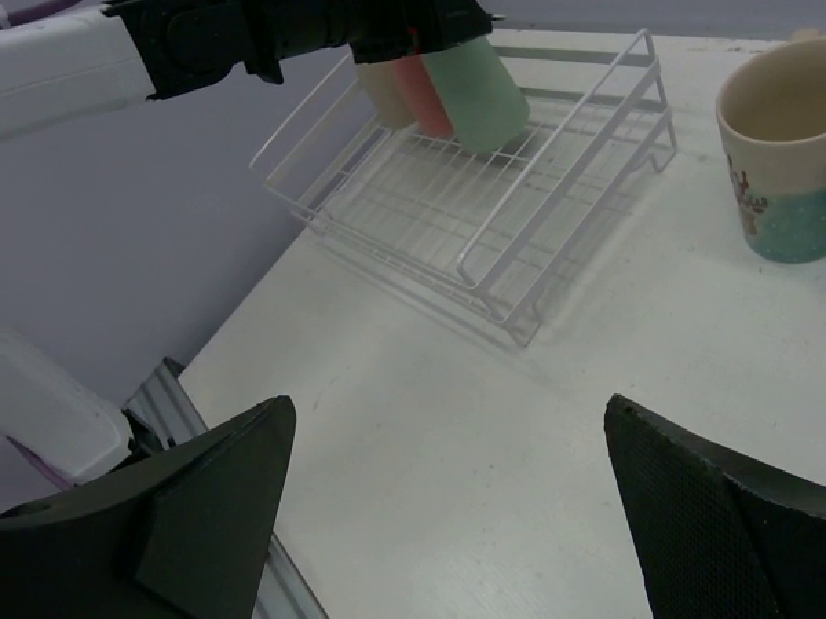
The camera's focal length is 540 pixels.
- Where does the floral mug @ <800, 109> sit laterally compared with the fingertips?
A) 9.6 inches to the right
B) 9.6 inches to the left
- A)
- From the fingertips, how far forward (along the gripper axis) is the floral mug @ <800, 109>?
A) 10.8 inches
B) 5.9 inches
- A)
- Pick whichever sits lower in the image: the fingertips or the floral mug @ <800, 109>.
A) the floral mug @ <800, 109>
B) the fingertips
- B)
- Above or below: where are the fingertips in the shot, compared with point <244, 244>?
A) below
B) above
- A)
